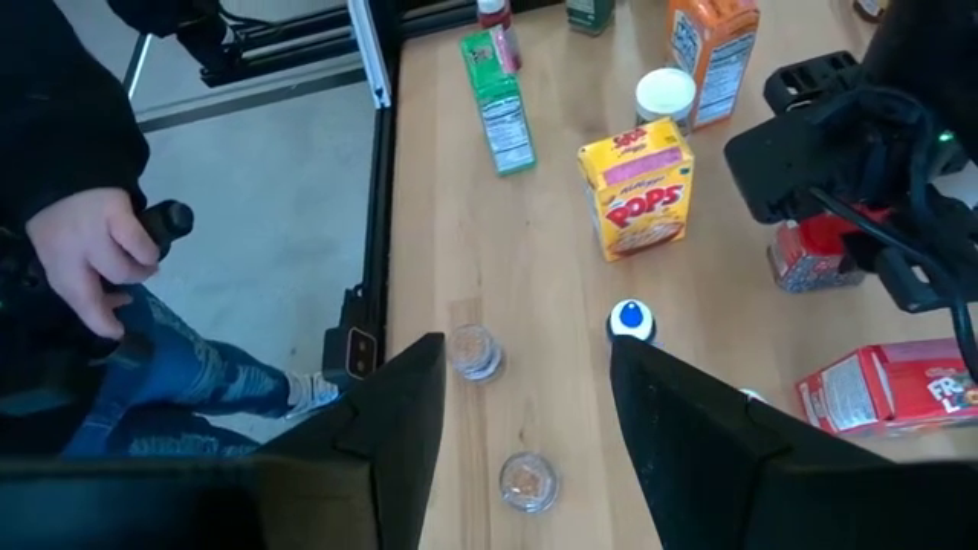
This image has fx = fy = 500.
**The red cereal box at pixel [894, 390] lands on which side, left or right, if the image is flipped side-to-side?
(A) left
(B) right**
(A)

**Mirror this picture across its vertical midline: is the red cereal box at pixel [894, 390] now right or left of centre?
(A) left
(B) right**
(A)

